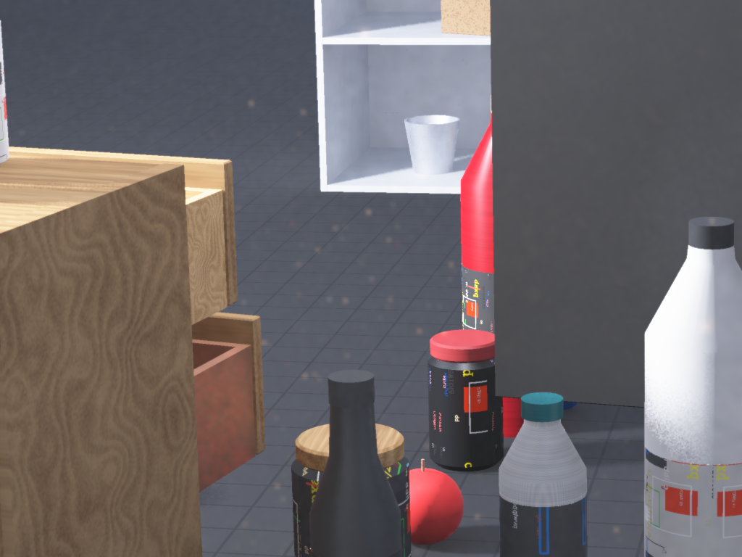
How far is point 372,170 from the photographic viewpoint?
129.90 inches

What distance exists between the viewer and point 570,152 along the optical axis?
65.70 inches

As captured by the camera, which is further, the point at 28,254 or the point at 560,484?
the point at 560,484

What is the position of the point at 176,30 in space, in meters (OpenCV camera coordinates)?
(-0.430, -0.549, 4.995)

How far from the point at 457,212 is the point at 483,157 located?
3.304ft

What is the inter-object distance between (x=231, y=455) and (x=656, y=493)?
0.297 metres

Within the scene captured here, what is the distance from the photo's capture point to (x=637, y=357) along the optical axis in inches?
66.47

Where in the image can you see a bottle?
[543,486]

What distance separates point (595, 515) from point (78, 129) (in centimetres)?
206.3

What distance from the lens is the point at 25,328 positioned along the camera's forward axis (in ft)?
4.216

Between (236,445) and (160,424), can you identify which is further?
(236,445)

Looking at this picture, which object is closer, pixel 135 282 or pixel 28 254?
pixel 28 254

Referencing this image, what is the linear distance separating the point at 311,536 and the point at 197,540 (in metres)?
0.078

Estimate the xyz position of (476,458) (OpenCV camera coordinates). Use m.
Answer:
(0.092, 0.157, 1.978)

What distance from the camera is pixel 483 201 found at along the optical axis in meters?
2.033

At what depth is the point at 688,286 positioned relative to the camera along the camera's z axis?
59.15 inches

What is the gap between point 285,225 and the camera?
9.813 ft

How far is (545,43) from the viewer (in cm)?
165.6
